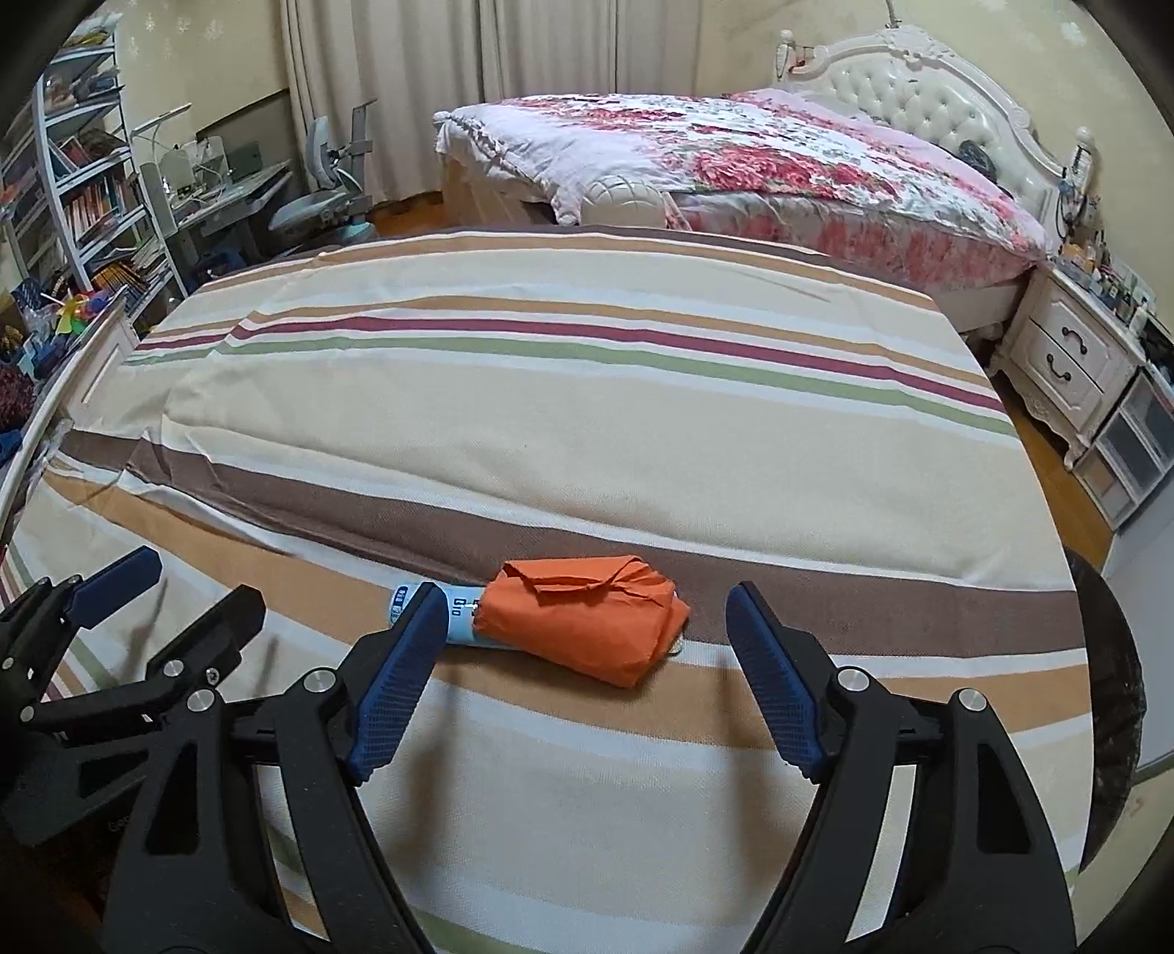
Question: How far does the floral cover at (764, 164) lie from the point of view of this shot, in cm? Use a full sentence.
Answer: The scene depth at the floral cover at (764, 164) is 50.2 cm.

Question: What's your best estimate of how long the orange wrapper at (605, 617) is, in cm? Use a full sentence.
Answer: Physically, the orange wrapper at (605, 617) is about 5.3 cm in length.

